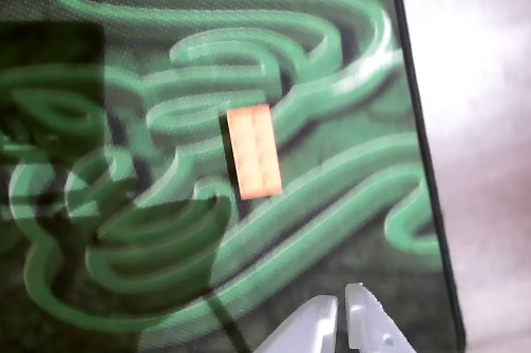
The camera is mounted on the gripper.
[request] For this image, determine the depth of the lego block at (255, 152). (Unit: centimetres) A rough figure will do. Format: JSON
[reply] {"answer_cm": 15}
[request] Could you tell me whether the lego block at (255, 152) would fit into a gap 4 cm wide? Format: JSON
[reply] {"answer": true}
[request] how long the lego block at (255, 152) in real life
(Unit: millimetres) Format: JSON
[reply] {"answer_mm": 36}
